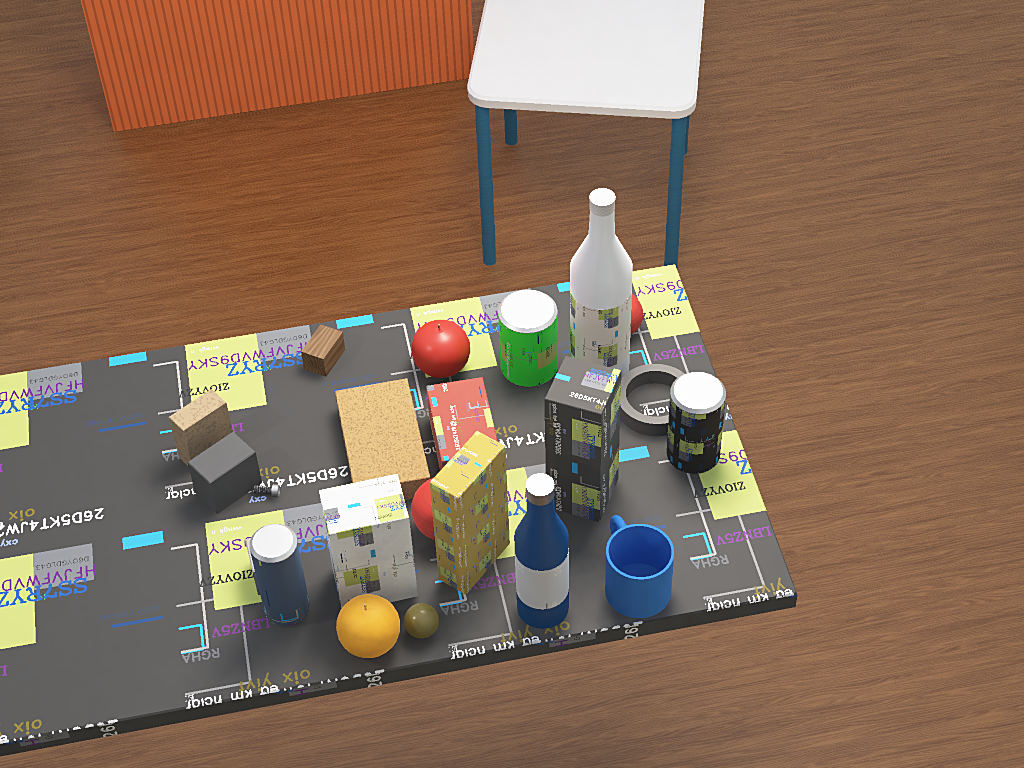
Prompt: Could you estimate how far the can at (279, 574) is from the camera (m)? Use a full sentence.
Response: The z-distance from the camera to the can at (279, 574) is 1.99 meters.

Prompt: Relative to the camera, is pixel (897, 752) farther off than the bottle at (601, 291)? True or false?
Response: True.

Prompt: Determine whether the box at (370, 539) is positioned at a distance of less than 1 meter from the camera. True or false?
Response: False.

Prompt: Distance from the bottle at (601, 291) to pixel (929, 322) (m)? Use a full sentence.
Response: As the crow flies, pixel (929, 322) to the bottle at (601, 291) is 1.65 meters.

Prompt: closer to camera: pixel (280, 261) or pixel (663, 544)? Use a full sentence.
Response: Between pixel (280, 261) and pixel (663, 544), the one more in the foreground is pixel (663, 544).

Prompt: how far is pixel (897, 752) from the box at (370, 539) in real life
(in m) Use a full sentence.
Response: The distance from the box at (370, 539) to pixel (897, 752) is 1.36 meters.

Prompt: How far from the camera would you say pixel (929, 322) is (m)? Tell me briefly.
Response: The camera's distance to pixel (929, 322) comes out to 3.64 meters.

